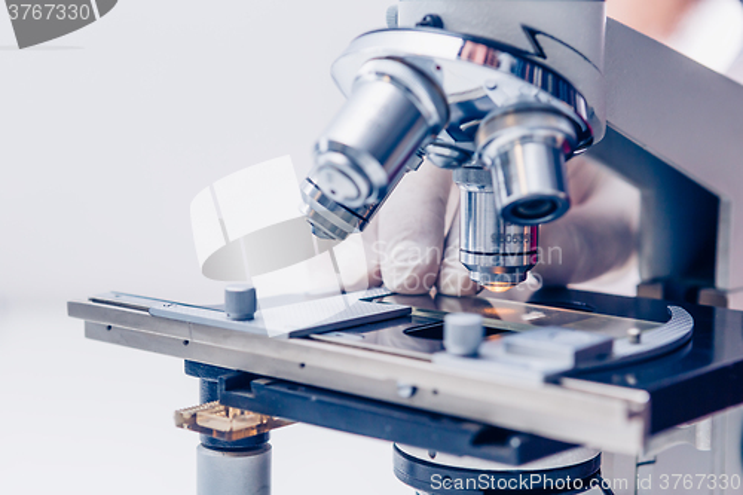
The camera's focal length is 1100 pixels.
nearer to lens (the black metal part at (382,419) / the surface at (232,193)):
black metal part at (382,419)
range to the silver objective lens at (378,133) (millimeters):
246
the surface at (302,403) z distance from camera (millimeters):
264
